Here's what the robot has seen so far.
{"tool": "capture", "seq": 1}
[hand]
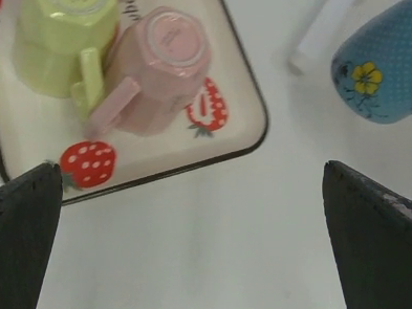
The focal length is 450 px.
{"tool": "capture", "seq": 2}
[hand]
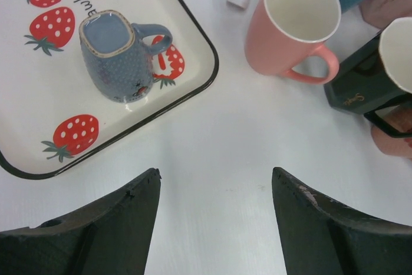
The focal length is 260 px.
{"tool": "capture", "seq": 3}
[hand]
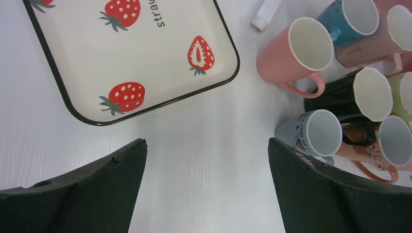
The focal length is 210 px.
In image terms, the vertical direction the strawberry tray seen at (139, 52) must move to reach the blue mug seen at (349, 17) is up.
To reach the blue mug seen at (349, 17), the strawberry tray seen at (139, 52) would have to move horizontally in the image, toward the right.
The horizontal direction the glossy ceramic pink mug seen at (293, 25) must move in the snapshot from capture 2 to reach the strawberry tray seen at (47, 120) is left.
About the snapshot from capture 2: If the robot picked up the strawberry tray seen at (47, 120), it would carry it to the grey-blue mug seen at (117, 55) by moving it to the right in the frame.
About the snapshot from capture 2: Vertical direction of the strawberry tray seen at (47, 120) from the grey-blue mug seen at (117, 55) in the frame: down
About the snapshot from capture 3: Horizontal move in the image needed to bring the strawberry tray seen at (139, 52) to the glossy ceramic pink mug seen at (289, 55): right.
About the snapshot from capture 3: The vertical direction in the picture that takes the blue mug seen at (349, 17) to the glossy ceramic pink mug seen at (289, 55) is down.
